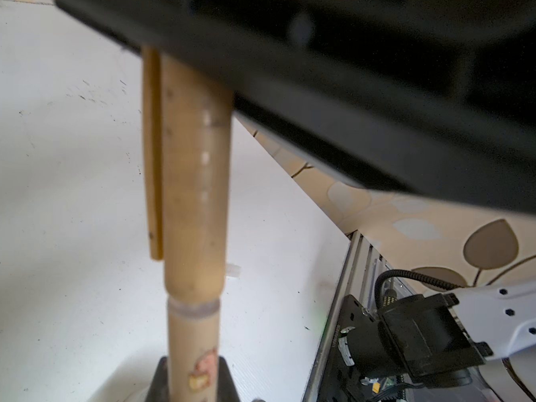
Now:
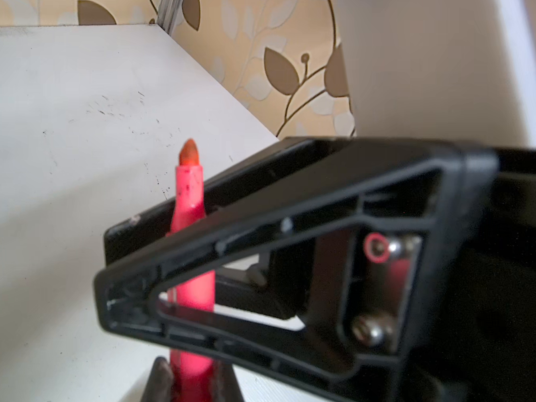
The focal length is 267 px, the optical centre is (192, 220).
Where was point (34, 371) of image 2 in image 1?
[9, 358]
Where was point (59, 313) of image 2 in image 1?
[37, 299]
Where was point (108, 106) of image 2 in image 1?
[89, 92]
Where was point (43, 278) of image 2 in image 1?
[19, 263]
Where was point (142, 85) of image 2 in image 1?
[123, 74]
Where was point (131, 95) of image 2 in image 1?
[112, 83]
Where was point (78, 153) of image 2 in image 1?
[57, 137]
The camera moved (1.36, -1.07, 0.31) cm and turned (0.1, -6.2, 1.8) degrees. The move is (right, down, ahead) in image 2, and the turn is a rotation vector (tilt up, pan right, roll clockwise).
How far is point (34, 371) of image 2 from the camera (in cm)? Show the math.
Same point in image 1: (9, 358)
Lens distortion: small, but non-square pixels can throw off triangulation
Depth: about 22.1 cm
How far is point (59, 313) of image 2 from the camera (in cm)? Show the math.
Same point in image 1: (37, 299)
Lens distortion: small, but non-square pixels can throw off triangulation
Depth: about 25.0 cm
